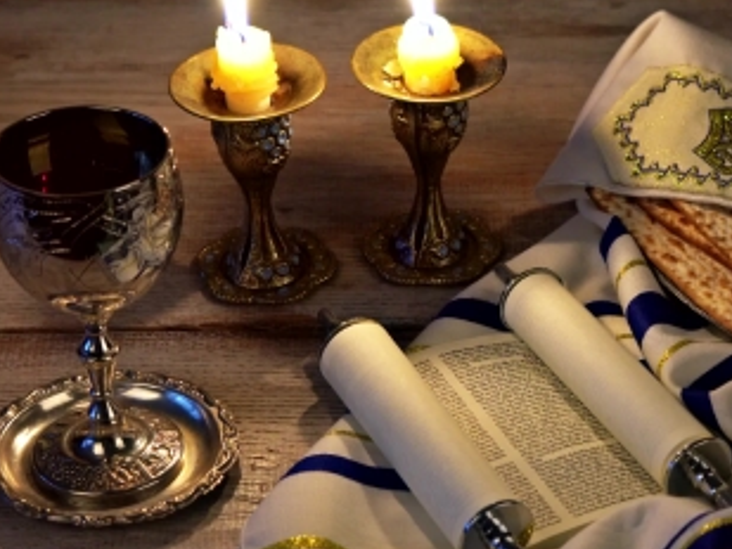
Quick question, how long is the silver kiddush cup @ (x=95, y=268) (millimetres)? Number only.
159
How long is the brass candlestick @ (x=257, y=176), measured along its longest visible side (millimetres)? Number only.
110
If I'm looking through this camera, how far away is the ornate silver plate (millimetres)? Number only.
941
